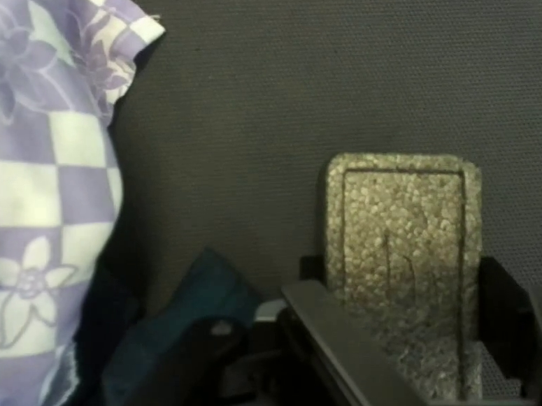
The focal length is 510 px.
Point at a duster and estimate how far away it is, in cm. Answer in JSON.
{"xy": [404, 226], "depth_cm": 16.2}
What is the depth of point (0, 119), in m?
0.12
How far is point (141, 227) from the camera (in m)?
0.20
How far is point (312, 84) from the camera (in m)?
0.20
